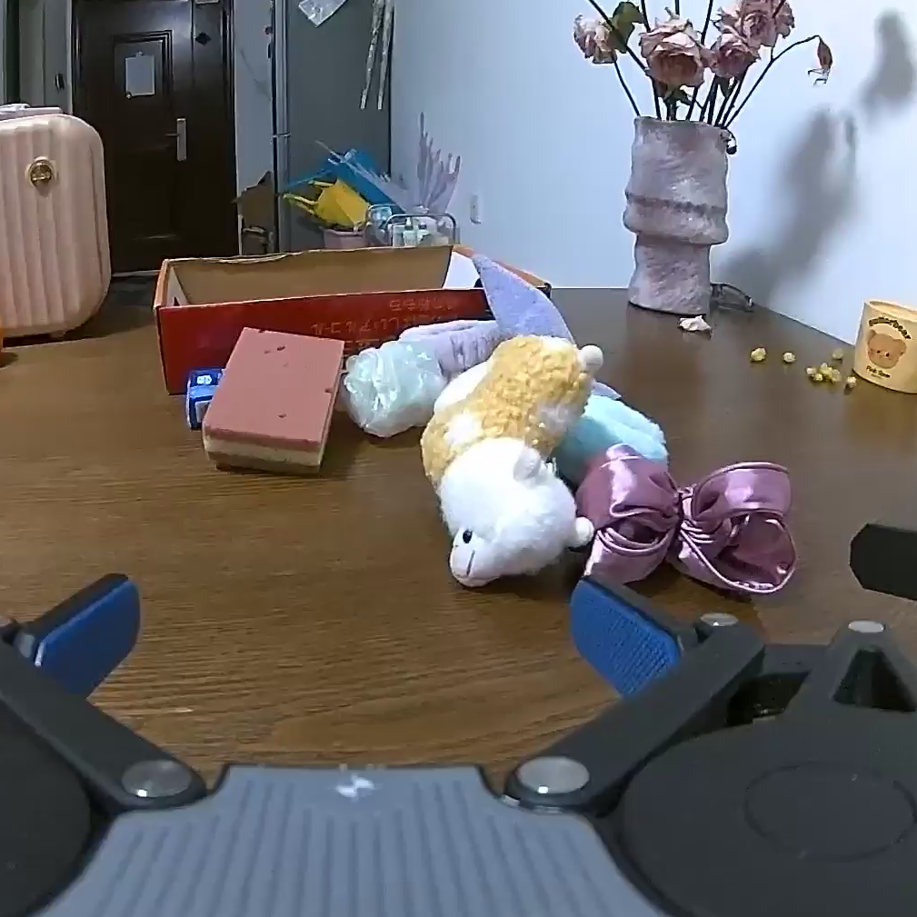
the pink sponge block_width	7.2 cm
which farther the pink sponge block or the red cardboard box	The red cardboard box
line length the pink sponge block near (267, 419) to the yellow-and-white plush toy near (494, 432)	13.6 cm
